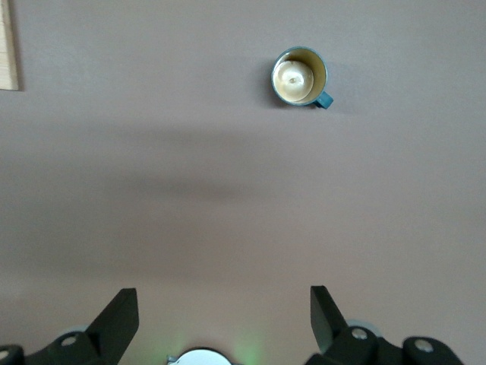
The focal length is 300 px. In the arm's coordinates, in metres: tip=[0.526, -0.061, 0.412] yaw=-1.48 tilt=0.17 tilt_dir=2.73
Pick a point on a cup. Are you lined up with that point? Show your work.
Cup: at (299, 74)
Going straight down, the gripper lands at: (254, 158)
Offset right in the image ≈ 0.081 m
Offset up in the image ≈ 0.152 m
Image right, in the arm's axes = (cos(yaw), sin(yaw)) = (cos(-1.48), sin(-1.48)) = (0.091, -0.996)
Image up, in the arm's axes = (-sin(yaw), cos(yaw)) = (0.996, 0.091)
Move = offset right × image right + offset up × image up = 0.081 × (0.091, -0.996) + 0.152 × (0.996, 0.091) = (0.159, -0.067) m
Target = tip + move = (0.526, -0.061) + (0.159, -0.067) = (0.685, -0.128) m
Length of the move = √(0.159² + (-0.067)²) = 0.173 m
Lined up (within 0.02 m)? 0.173 ≥ 0.02, so no
